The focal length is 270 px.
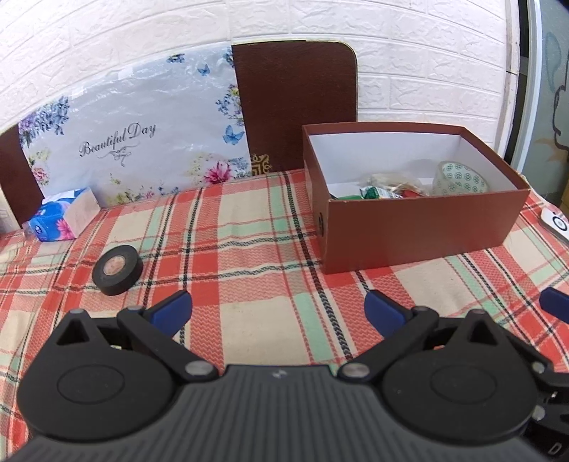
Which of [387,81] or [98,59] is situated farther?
[387,81]

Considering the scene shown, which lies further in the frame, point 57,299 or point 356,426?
point 57,299

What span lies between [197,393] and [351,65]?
1.627 feet

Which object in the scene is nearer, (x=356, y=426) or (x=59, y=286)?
(x=356, y=426)

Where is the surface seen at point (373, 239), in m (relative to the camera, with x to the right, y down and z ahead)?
(0.099, 0.010, 0.258)

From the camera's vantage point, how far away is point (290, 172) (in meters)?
0.478

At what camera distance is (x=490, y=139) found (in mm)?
532

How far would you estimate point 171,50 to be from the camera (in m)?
0.349

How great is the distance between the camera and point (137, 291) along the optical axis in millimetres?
293

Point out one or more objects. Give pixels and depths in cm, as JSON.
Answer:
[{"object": "tape roll", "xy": [117, 269], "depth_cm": 30.4}, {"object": "box", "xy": [419, 227], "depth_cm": 25.0}, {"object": "tablecloth", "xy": [249, 227], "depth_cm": 36.9}]

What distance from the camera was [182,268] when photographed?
0.319 m

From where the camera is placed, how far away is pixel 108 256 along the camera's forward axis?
32.4 centimetres

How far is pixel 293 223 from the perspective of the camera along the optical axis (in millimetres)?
371

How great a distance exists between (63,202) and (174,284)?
305 mm

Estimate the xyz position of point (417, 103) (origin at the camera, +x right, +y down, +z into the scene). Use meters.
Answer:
(0.302, -0.272, 0.464)

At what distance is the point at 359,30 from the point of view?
366mm

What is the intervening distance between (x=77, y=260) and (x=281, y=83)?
449 millimetres

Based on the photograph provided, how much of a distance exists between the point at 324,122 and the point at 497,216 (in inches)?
13.02
